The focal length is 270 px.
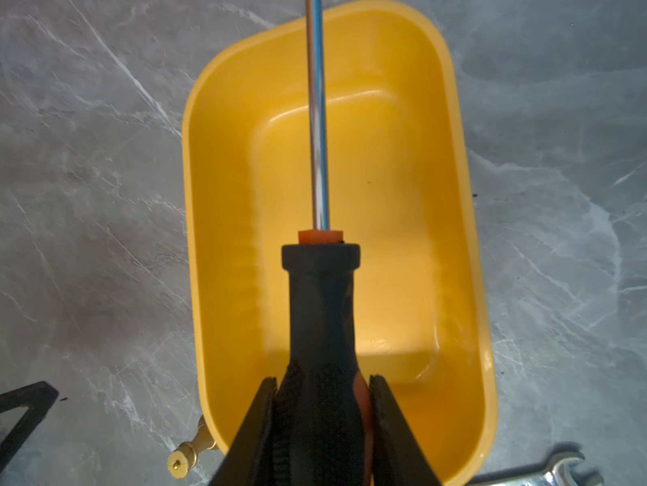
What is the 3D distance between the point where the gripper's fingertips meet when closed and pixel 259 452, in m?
0.038

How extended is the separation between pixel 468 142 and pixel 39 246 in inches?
17.45

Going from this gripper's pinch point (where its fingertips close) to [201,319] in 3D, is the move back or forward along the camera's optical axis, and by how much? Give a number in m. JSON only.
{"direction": "forward", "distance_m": 0.075}

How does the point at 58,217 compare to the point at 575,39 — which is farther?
the point at 58,217

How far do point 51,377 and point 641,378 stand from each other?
50.9cm

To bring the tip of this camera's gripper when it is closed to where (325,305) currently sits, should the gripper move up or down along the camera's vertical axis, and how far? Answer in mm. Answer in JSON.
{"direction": "up", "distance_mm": 32}

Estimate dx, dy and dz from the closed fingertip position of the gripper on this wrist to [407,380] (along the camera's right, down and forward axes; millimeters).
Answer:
(58, 45, 101)

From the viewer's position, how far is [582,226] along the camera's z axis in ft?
0.547

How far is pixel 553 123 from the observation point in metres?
0.171

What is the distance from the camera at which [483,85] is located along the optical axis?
0.603 ft

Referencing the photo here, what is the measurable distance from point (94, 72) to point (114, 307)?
9.14 inches

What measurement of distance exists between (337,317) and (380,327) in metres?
0.140

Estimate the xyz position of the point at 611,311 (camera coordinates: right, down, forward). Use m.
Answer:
(0.179, 0.040, 0.162)

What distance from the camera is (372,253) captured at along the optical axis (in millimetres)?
204

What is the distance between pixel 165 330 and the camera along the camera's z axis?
26.2 cm

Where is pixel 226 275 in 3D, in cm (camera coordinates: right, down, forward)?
(-6.7, 2.1, 19.5)

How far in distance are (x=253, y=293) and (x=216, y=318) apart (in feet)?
0.135

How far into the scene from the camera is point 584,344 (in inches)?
6.55

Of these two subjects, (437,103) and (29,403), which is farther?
(29,403)

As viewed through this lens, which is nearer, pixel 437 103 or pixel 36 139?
pixel 437 103

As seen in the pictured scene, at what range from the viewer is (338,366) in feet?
0.243

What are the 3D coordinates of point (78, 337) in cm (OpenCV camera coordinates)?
(-25.4, 9.2, 29.5)

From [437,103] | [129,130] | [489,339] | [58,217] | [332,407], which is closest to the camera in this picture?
[332,407]

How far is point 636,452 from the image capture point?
159mm

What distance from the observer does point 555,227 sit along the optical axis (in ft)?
0.561

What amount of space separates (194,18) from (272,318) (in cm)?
27.0

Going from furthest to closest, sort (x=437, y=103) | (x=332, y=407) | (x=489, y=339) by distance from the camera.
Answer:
(x=437, y=103) > (x=489, y=339) > (x=332, y=407)
